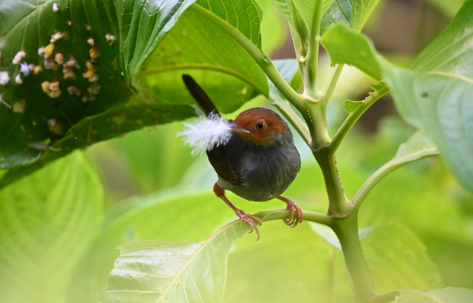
<question>What width must the gripper clear to close on the bird seen at (248,155)? Answer in a sentence.</question>
<answer>The width of the bird seen at (248,155) is 4.8 centimetres.</answer>
